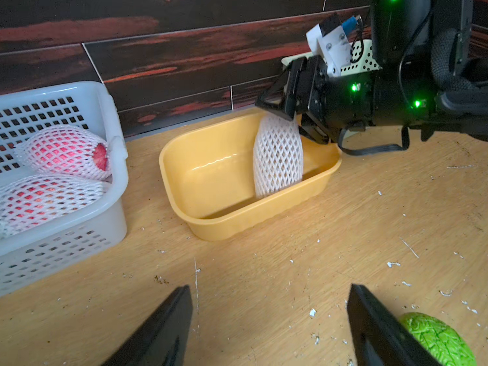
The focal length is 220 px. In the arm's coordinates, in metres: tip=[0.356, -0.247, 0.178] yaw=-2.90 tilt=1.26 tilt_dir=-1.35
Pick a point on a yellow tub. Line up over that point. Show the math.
Yellow tub: at (215, 185)
Spot straight below the gripper: (257, 360)
Gap right in the image ≈ -0.069 m
Gap up in the image ≈ 0.199 m
Image right, in the arm's axes = (cos(yaw), sin(yaw)) = (cos(-2.90), sin(-2.90)) = (-0.971, -0.239)
Image up, in the arm's axes = (-sin(yaw), cos(yaw)) = (0.239, -0.971)
Move = gap right × image right + gap up × image up = -0.069 × (-0.971, -0.239) + 0.199 × (0.239, -0.971) = (0.115, -0.177) m
Target = tip + move = (0.356, -0.247) + (0.115, -0.177) = (0.471, -0.424) m
Length of the move = √(0.115² + (-0.177)²) = 0.211 m
Already lined up (within 0.02 m)? 0.211 ≥ 0.02, so no
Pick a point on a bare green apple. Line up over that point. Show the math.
Bare green apple: at (435, 339)
Spot straight below the gripper: (257, 360)
Gap right in the image ≈ 0.141 m
Gap up in the image ≈ 0.003 m
Image right, in the arm's axes = (cos(yaw), sin(yaw)) = (cos(-2.90), sin(-2.90)) = (-0.971, -0.239)
Image up, in the arm's axes = (-sin(yaw), cos(yaw)) = (0.239, -0.971)
Move = gap right × image right + gap up × image up = 0.141 × (-0.971, -0.239) + 0.003 × (0.239, -0.971) = (-0.136, -0.037) m
Target = tip + move = (0.356, -0.247) + (-0.136, -0.037) = (0.220, -0.284) m
Length of the move = √((-0.136)² + (-0.037)²) = 0.141 m
Already lined up (within 0.02 m)? 0.141 ≥ 0.02, so no
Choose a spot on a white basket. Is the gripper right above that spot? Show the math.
White basket: at (107, 110)
Spot straight below the gripper: (257, 360)
Gap right in the image ≈ -0.203 m
Gap up in the image ≈ 0.225 m
Image right, in the arm's axes = (cos(yaw), sin(yaw)) = (cos(-2.90), sin(-2.90)) = (-0.971, -0.239)
Image up, in the arm's axes = (-sin(yaw), cos(yaw)) = (0.239, -0.971)
Move = gap right × image right + gap up × image up = -0.203 × (-0.971, -0.239) + 0.225 × (0.239, -0.971) = (0.251, -0.170) m
Target = tip + move = (0.356, -0.247) + (0.251, -0.170) = (0.607, -0.417) m
Length of the move = √(0.251² + (-0.170)²) = 0.303 m
Lined up (within 0.02 m)? 0.303 ≥ 0.02, so no
